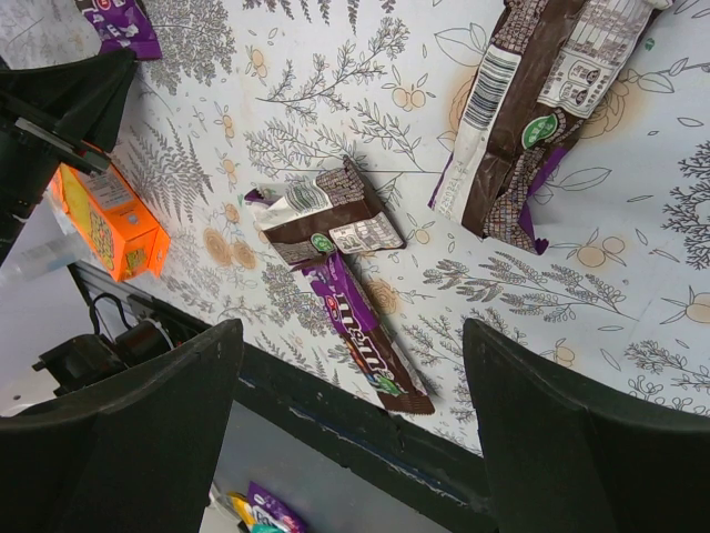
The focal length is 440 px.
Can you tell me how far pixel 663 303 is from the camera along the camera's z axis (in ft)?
0.615

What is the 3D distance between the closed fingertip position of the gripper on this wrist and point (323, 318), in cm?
20.8

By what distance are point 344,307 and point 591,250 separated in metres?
0.160

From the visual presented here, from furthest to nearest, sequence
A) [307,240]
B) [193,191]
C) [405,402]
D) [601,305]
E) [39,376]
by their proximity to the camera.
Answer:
[39,376] → [193,191] → [405,402] → [307,240] → [601,305]

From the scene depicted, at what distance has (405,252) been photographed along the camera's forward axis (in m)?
0.267

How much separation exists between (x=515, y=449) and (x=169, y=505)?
0.077 m

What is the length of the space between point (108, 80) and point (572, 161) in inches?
13.08

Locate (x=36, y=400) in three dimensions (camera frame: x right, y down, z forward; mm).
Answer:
(-346, 139, 467)

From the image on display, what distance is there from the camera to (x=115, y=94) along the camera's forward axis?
341mm

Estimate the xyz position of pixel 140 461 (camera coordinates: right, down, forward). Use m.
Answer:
(-0.039, 0.035, 0.079)

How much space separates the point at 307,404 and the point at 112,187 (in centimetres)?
30.8

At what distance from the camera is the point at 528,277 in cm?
22.2

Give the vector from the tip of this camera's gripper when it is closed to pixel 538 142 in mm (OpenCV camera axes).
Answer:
(75, -71, 25)

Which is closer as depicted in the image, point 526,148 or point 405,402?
point 526,148

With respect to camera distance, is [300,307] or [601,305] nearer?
[601,305]

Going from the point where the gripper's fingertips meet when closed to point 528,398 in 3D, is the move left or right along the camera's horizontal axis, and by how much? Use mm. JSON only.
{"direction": "right", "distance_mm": 38}

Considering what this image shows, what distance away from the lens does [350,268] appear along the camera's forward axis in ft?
1.004

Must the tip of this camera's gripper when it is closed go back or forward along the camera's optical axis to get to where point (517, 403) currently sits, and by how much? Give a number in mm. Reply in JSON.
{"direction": "back", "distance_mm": 51}

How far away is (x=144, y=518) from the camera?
0.081 m

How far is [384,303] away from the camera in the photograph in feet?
0.988

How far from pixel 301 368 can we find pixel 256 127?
227 millimetres

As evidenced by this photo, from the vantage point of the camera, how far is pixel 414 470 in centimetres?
37.9

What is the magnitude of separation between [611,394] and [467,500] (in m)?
0.314

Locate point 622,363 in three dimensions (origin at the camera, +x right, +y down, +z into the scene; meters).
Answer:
(0.131, 0.045, 0.212)

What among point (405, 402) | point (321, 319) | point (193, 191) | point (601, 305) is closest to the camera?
point (601, 305)

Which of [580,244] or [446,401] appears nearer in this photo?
[580,244]

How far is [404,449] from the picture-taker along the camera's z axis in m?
0.374
